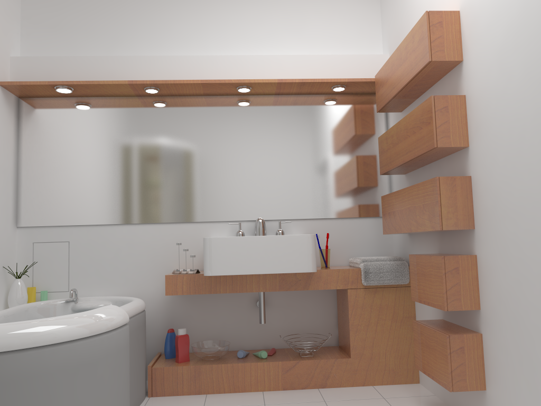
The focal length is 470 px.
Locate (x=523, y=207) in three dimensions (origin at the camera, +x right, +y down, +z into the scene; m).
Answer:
(0.95, 0.02, 1.76)

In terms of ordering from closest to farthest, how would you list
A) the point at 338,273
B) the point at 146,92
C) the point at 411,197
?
the point at 411,197 → the point at 338,273 → the point at 146,92

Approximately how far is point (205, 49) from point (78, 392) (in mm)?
2487

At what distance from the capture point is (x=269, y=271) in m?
2.67

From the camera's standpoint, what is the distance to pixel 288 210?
326 cm

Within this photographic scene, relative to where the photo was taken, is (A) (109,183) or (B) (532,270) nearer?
(B) (532,270)

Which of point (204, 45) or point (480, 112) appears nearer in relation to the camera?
point (480, 112)

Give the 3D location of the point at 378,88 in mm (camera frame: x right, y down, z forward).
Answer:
(690, -734, 3006)

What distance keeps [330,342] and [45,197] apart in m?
2.17

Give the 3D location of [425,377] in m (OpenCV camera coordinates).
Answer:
(0.91, 1.03, 2.77)

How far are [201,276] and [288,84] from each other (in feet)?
4.49

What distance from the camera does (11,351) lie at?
4.60 feet

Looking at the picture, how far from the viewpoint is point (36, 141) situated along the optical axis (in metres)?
3.19

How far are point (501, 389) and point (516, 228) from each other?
0.69 m

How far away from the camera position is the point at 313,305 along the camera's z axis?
127 inches

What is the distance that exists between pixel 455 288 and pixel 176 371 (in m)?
1.66

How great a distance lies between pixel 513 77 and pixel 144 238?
238 cm

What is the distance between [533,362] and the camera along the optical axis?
172cm

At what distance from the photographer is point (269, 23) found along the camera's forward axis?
3378mm

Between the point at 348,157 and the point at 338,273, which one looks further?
the point at 348,157

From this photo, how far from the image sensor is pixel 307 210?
128 inches

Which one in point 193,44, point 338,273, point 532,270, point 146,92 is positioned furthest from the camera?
point 193,44

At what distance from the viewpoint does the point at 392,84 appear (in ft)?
8.92
